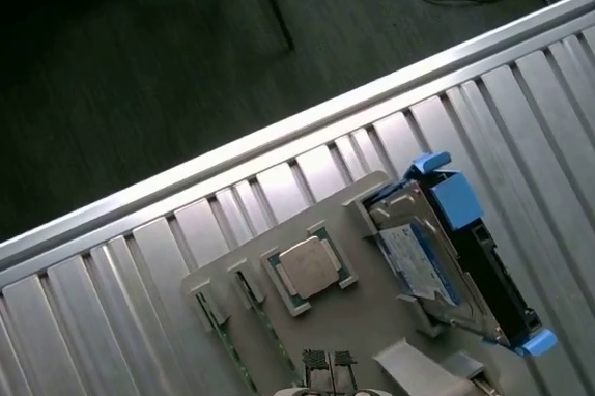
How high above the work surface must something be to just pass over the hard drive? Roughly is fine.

0.17 meters.

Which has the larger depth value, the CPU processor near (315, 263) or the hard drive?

The CPU processor.

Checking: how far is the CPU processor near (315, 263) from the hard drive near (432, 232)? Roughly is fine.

0.13 meters.

